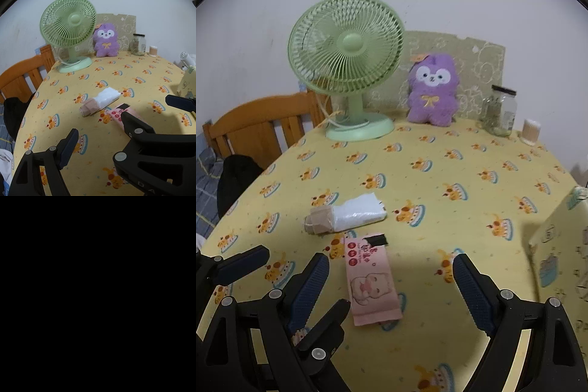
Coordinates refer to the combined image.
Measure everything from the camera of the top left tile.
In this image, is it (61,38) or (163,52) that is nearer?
(61,38)

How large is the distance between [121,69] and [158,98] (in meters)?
0.190

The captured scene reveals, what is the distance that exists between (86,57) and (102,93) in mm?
328

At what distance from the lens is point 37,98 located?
26.1 cm

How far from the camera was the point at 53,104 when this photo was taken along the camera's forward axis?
0.226 m

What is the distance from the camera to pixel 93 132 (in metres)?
0.156

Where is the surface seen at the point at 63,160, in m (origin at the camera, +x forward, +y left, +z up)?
(0.063, 0.031, -0.053)

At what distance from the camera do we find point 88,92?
0.806 feet

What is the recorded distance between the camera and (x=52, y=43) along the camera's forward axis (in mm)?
245

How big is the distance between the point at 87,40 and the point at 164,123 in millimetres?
580

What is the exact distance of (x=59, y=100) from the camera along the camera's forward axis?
23.6 cm

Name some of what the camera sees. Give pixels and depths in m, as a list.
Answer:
- pink pack [116,115]: 0.167 m
- tissue pack [101,101]: 0.187 m

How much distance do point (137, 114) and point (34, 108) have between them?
0.872 ft

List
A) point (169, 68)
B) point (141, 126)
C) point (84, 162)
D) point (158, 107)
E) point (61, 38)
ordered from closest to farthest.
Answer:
point (141, 126) < point (84, 162) < point (158, 107) < point (61, 38) < point (169, 68)

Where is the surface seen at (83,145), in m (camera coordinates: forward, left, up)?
(0.139, 0.026, -0.077)

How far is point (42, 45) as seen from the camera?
0.453 meters

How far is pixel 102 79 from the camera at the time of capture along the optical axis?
0.950 feet

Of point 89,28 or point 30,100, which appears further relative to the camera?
point 30,100
